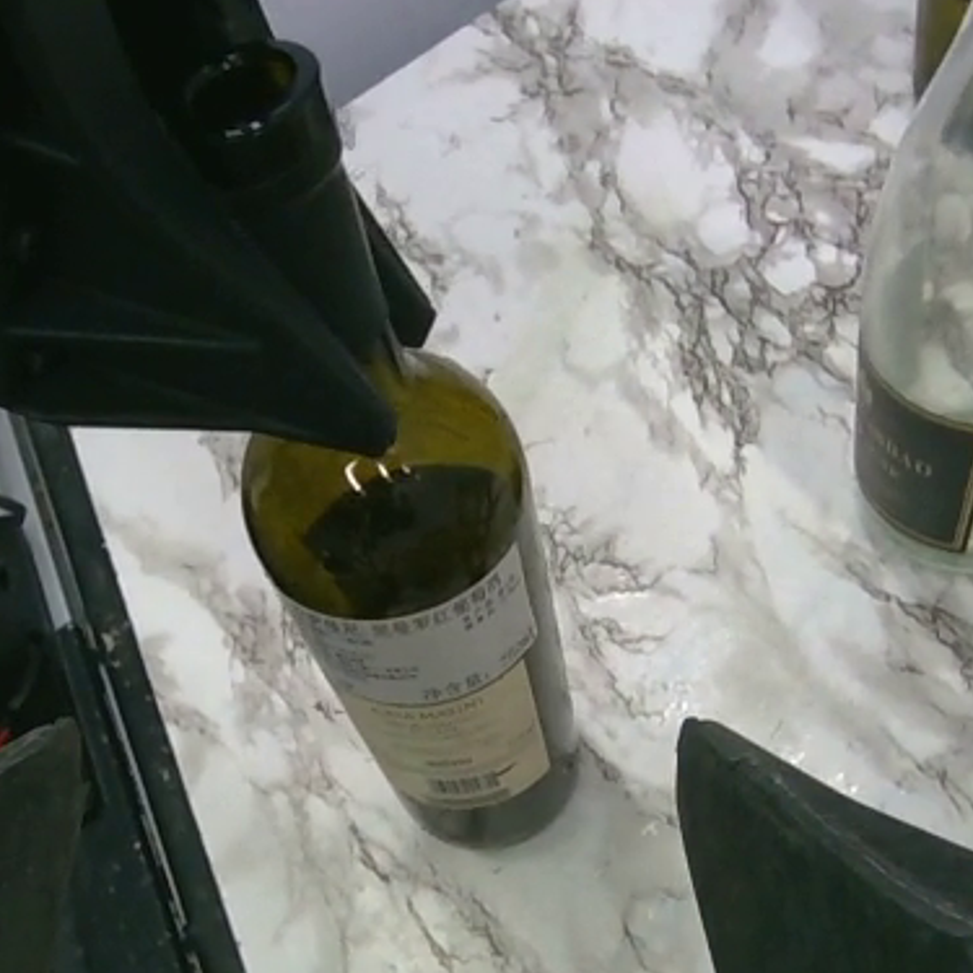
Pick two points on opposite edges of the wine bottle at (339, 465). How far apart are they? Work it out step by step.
True size: about 6.6 cm
Edges: (243, 517), (484, 389)
Size in the image = sqrt((484 - 243)^2 + (517 - 389)^2) = 273 px
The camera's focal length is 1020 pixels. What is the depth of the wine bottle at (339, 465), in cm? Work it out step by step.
Distance from the camera = focal length * true size / size in the image = 1020 * 6.6 / 273 = 24.7 cm
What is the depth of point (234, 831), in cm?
44.9
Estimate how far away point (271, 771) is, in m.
0.455
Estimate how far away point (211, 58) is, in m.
0.180
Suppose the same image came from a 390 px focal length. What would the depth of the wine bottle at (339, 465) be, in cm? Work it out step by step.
Distance from the camera = focal length * true size / size in the image = 390 * 6.6 / 273 = 9.4 cm
